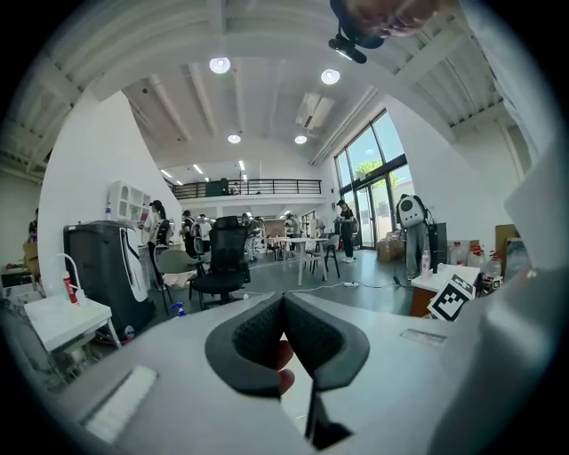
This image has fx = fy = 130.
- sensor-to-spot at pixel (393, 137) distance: 2.86 m
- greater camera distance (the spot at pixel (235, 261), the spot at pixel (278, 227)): The spot at pixel (278, 227)
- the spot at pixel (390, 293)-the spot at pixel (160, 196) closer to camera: The spot at pixel (390, 293)
